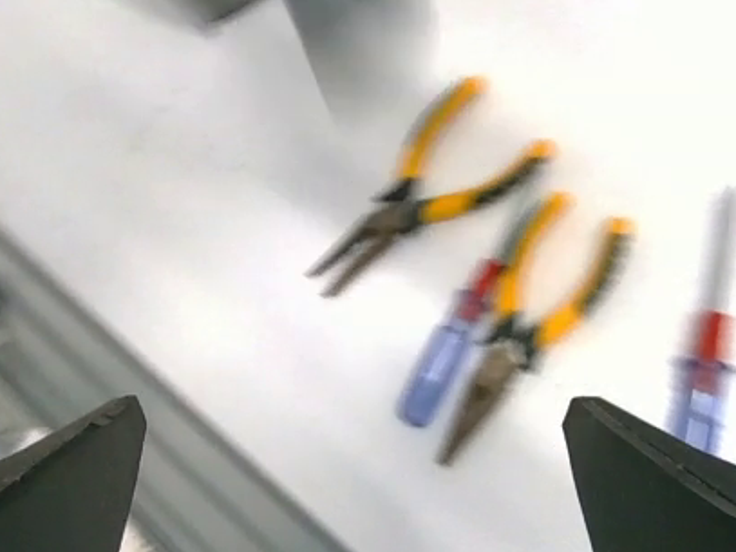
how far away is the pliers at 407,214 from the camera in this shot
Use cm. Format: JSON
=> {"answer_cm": 43.0}
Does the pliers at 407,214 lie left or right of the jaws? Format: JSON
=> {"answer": "right"}
